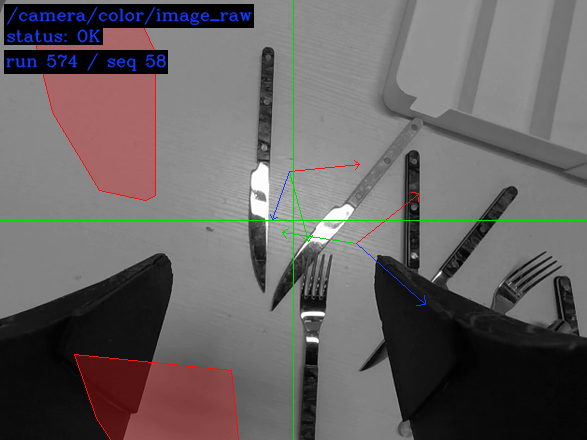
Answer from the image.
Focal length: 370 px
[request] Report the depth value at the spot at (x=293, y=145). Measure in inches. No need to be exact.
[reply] About 14 in.
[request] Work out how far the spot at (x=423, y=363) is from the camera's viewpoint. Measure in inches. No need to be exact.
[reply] About 4 in.
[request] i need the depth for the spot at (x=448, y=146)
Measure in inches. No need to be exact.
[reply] About 15 in.
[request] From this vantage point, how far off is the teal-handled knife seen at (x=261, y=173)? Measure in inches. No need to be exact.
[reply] About 14 in.
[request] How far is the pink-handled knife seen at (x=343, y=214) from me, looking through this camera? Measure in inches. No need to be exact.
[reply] About 14 in.
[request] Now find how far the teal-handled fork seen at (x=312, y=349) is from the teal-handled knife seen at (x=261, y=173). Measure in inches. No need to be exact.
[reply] About 7 in.
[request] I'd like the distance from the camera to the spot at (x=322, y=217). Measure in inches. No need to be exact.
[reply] About 14 in.
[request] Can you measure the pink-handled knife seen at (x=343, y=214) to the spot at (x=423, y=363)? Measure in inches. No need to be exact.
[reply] About 10 in.
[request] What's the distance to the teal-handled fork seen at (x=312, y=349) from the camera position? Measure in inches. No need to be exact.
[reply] About 13 in.
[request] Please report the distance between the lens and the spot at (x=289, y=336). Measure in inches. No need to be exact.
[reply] About 13 in.
